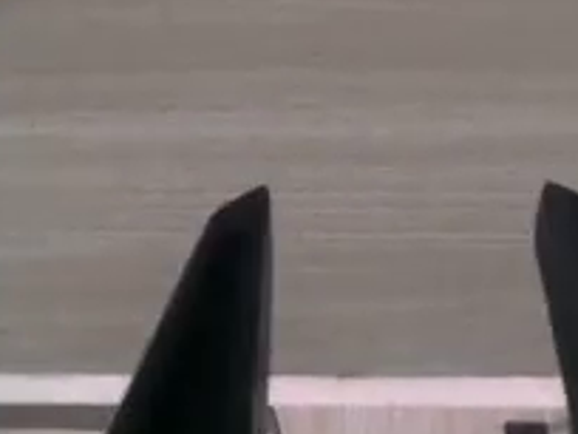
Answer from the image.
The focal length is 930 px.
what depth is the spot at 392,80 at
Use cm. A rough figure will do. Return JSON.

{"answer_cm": 47}

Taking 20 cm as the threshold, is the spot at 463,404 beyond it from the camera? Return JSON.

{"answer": true}

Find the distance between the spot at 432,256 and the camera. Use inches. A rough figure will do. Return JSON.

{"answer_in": 16}

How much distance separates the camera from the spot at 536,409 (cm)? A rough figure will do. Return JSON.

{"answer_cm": 39}

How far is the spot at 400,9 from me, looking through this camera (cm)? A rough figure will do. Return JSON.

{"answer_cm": 50}

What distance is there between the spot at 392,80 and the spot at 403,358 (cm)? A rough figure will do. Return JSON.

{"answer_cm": 15}

